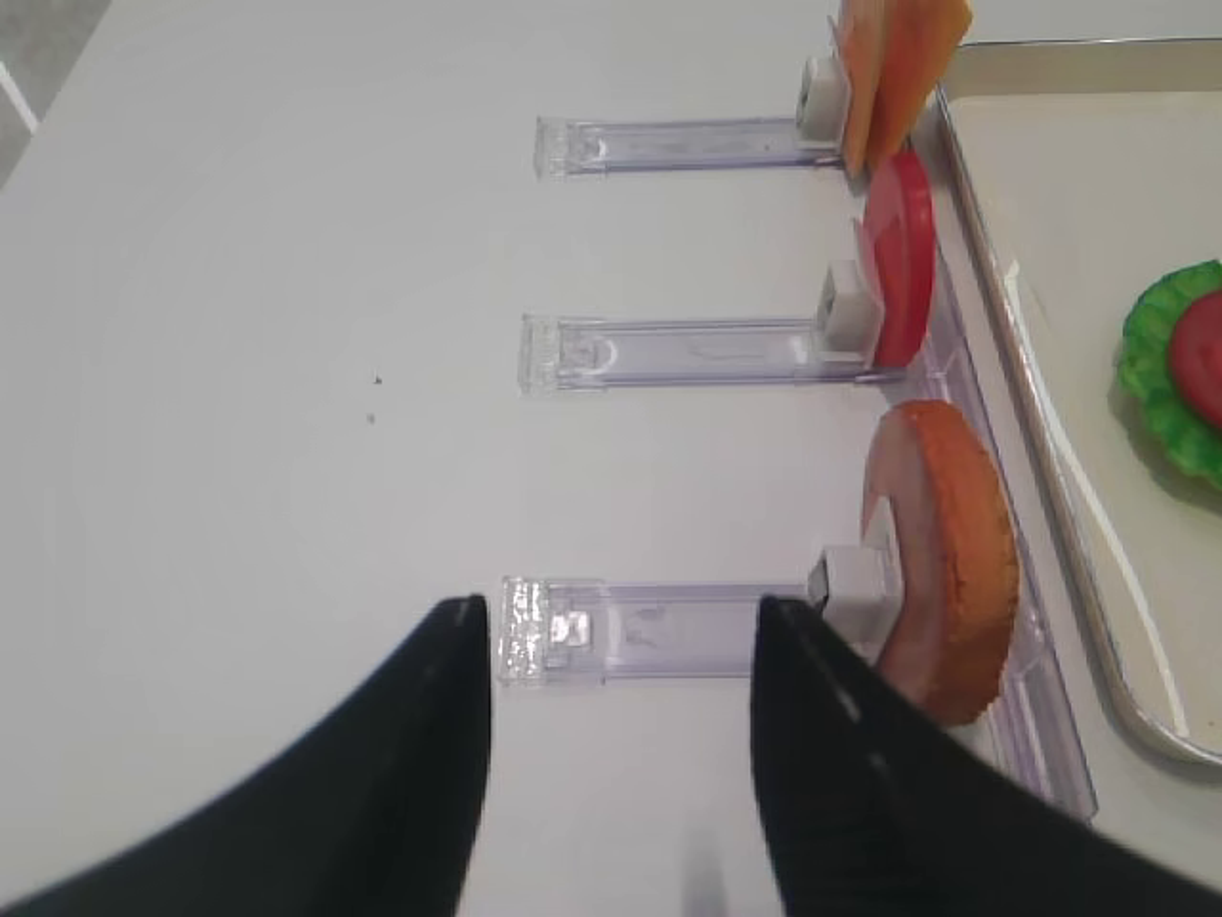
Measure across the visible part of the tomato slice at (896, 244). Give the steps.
Real size ≈ 8.2 cm
Opposite edges: (889, 159), (908, 366)
Apparent size = √((908 - 889)² + (366 - 159)²) = 208 px
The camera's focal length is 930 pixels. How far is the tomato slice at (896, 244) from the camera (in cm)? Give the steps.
Depth = focal length × real size / apparent size = 930 × 8.2 / 208 = 36.7 cm
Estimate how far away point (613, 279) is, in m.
0.448
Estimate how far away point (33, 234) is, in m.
0.494
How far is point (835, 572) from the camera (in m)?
0.279
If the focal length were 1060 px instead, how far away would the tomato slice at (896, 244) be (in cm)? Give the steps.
Depth = focal length × real size / apparent size = 1060 × 8.2 / 208 = 41.8 cm
